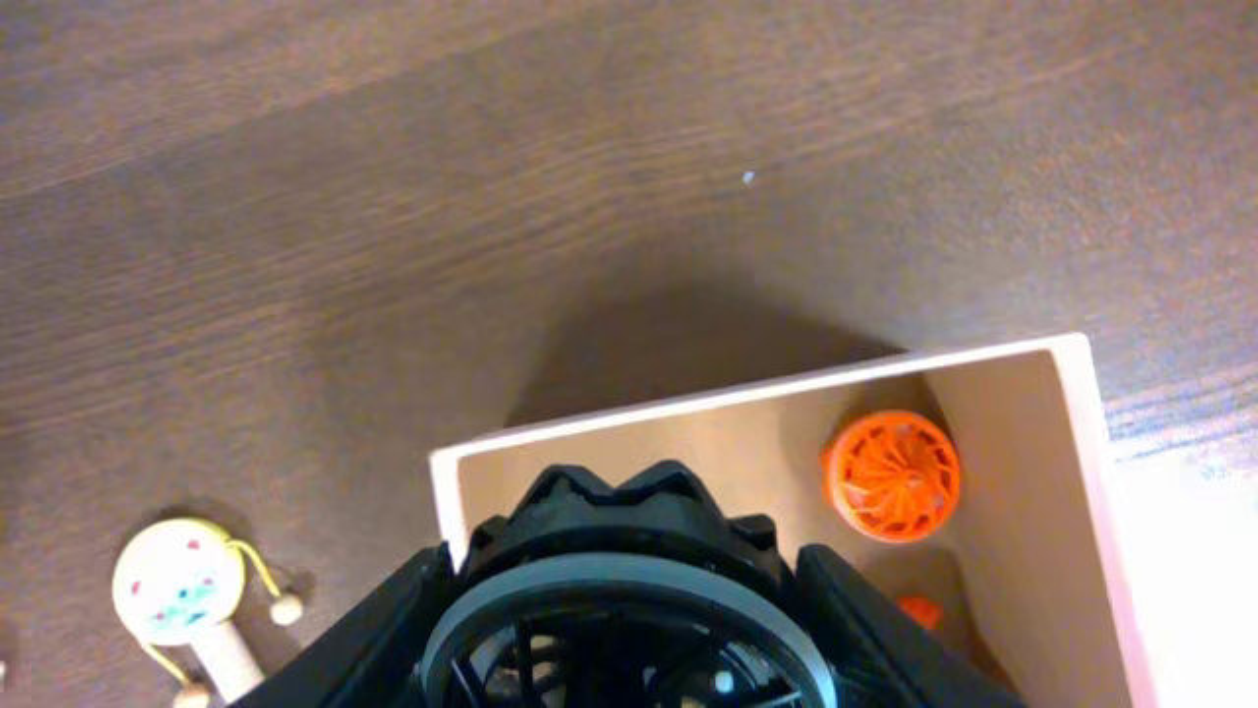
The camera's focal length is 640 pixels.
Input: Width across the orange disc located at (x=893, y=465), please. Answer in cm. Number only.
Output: 5.4
